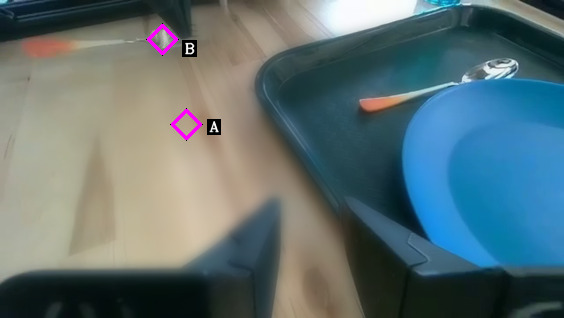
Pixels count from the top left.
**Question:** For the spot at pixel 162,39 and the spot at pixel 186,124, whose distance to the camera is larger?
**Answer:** The spot at pixel 162,39

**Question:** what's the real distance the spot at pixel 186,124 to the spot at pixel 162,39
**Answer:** 0.184 m

